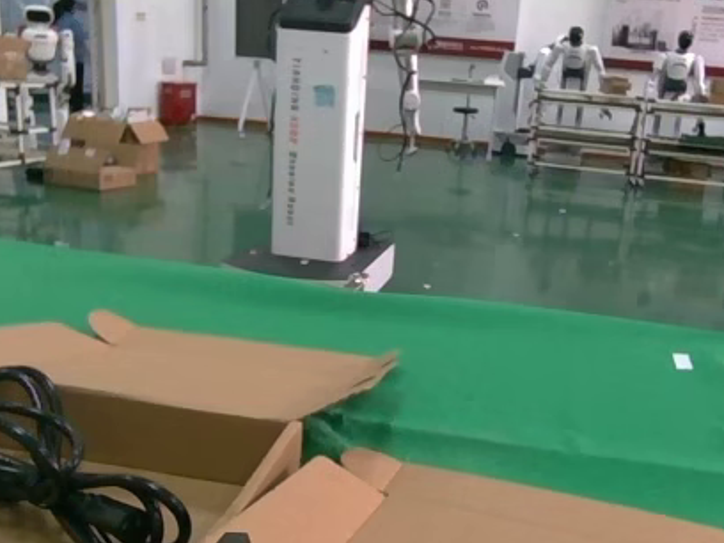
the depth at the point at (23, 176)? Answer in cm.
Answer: The depth is 513 cm.
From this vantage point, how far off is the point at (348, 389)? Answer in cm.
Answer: I'd say 53 cm.
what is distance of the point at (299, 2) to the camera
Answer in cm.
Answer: Looks like 253 cm.
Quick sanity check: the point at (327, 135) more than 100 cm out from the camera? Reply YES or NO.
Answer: YES
